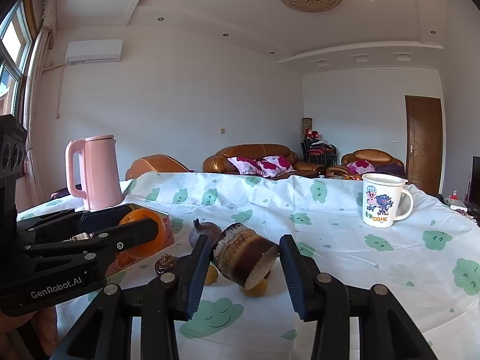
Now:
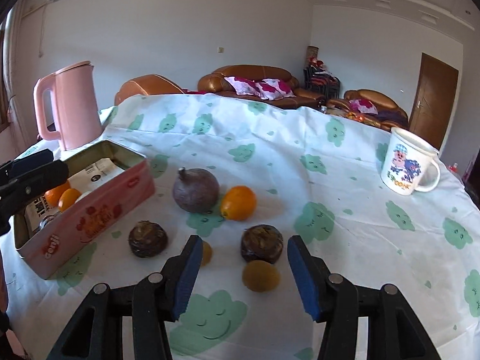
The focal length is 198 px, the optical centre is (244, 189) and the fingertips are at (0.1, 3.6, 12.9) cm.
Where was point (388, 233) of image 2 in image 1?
[365, 255]
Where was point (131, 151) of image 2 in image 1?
[154, 210]
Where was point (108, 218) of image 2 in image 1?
[137, 255]
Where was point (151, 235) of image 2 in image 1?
[174, 261]
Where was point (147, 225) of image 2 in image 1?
[169, 256]
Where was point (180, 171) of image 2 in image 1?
[195, 220]
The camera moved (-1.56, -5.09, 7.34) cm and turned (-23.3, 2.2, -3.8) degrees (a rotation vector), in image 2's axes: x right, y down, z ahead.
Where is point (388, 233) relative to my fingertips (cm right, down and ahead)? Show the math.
Match in image 1: (365, 255)
Lens distortion: too large to triangulate
Estimated depth ≈ 19.5 cm
Right of the camera ≈ 18.1 cm
Down from the camera ≈ 5.6 cm
Offset = (right, down, depth) − fingertips = (18.1, 5.6, 19.5) − (0.1, 3.6, 12.9) = (18.0, 2.0, 6.6) cm
Between the fingers? no
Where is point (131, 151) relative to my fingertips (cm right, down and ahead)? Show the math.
Match in image 1: (154, 210)
Lens distortion: too large to triangulate
Estimated depth ≈ 23.1 cm
Right of the camera ≈ -15.1 cm
Down from the camera ≈ -5.1 cm
Offset = (right, down, depth) − fingertips = (-15.1, -5.1, 23.1) − (0.1, 3.6, 12.9) = (-15.2, -8.7, 10.2) cm
Between the fingers? no
